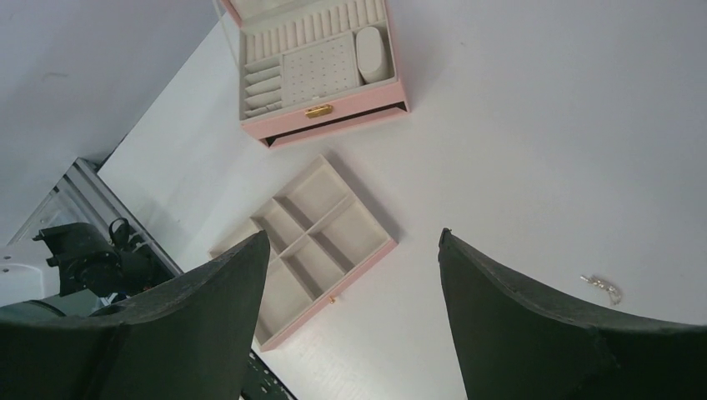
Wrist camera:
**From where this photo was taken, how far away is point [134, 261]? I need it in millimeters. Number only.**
532

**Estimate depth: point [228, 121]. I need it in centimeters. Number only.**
61.3

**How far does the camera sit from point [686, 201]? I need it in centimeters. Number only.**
38.6

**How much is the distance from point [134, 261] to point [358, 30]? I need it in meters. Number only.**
0.467

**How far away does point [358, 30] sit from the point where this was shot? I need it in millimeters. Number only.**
489

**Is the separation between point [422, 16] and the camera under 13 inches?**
no

